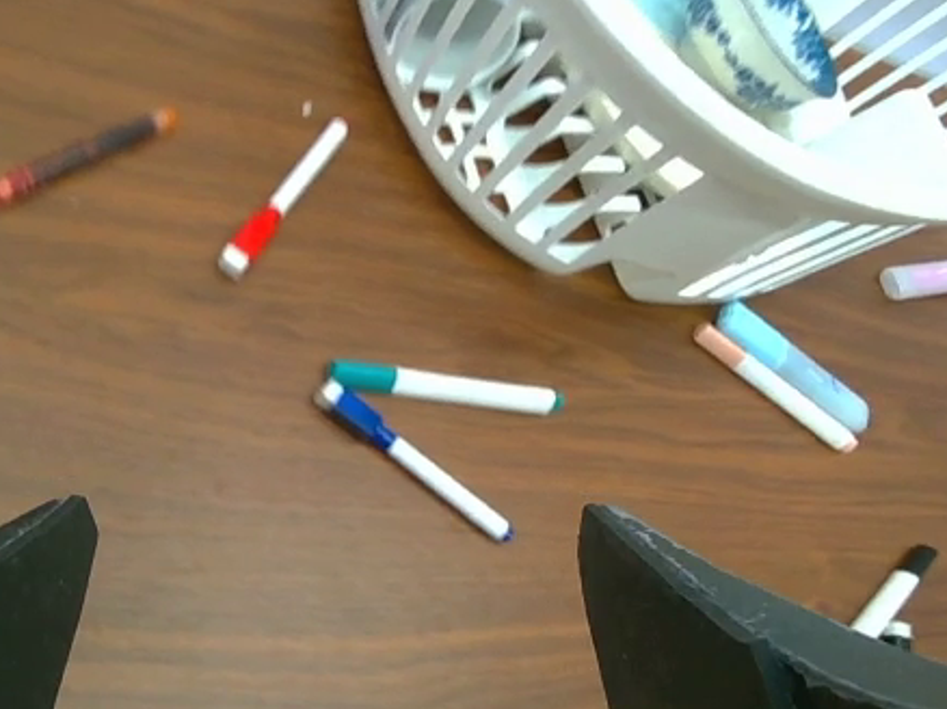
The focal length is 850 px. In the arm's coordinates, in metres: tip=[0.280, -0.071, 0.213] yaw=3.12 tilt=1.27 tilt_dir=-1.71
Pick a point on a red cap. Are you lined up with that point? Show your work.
Red cap: pixel (251, 241)
Going straight down, the gripper lands at: (158, 643)
Offset right in the picture ≈ 0.021 m
Offset up in the picture ≈ 0.174 m
Picture right, in the arm's axes = (cos(yaw), sin(yaw)) = (cos(3.12), sin(3.12)) = (-1.000, 0.022)
Picture up, in the arm's axes = (-sin(yaw), cos(yaw)) = (-0.022, -1.000)
Move = offset right · picture right + offset up · picture up = 0.021 · (-1.000, 0.022) + 0.174 · (-0.022, -1.000) = (-0.025, -0.174) m
New position = tip + move = (0.280, -0.071) + (-0.025, -0.174) = (0.255, -0.245) m
Distance to move = √((-0.025)² + (-0.174)²) = 0.176 m
Lined up (within 0.02 m)? 0.176 ≥ 0.02, so no
